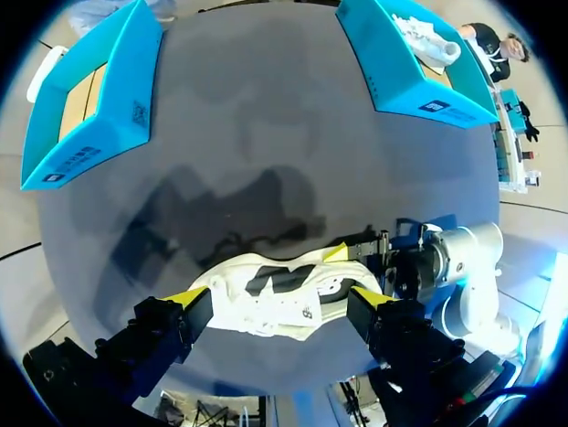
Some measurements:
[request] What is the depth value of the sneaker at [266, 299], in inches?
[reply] 8.8 inches.
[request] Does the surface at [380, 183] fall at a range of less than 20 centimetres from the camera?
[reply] No.
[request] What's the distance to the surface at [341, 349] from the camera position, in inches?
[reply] 13.6 inches.
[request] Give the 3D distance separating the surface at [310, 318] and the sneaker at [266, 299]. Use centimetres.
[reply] 6.0 centimetres.
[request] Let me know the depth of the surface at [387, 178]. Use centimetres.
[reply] 31.3 centimetres.
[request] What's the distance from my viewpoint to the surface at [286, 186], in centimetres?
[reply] 29.3 centimetres.
